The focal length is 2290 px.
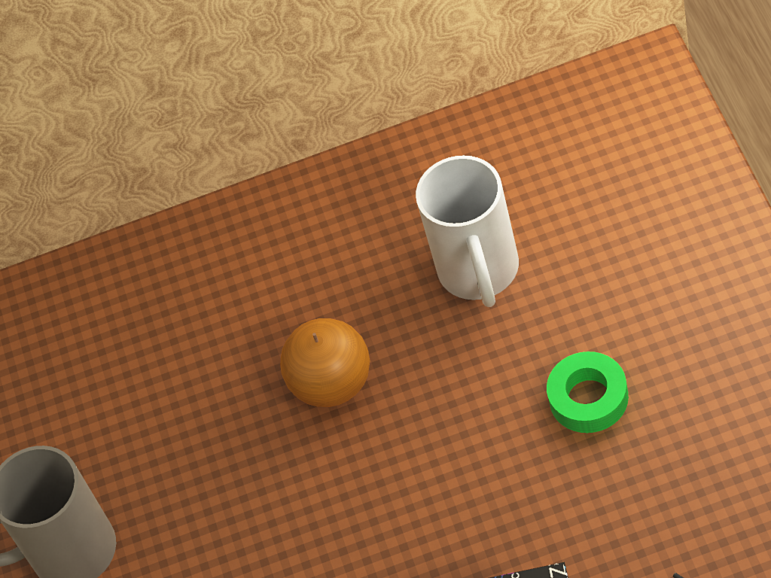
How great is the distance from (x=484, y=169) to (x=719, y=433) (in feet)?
0.89

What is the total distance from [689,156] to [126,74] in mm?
459

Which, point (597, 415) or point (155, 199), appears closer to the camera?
point (597, 415)

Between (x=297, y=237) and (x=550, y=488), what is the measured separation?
0.32 m

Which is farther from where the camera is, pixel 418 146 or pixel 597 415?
pixel 418 146

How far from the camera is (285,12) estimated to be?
1783 mm

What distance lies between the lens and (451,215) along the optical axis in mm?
1828

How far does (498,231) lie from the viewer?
1765 mm

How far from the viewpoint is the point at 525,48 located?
190.6cm

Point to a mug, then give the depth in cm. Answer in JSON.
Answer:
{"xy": [473, 244], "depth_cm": 174.1}

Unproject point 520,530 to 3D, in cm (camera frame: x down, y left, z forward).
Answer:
(18.0, -10.1, 170.5)

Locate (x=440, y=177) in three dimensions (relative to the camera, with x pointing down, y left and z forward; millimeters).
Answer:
(-86, -43, 1785)

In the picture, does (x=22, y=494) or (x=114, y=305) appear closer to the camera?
(x=22, y=494)

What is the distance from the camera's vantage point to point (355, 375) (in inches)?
69.07

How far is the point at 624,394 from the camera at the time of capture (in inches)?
68.13

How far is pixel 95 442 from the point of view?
1812mm

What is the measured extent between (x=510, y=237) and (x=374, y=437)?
0.623ft

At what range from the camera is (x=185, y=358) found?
184.1 centimetres
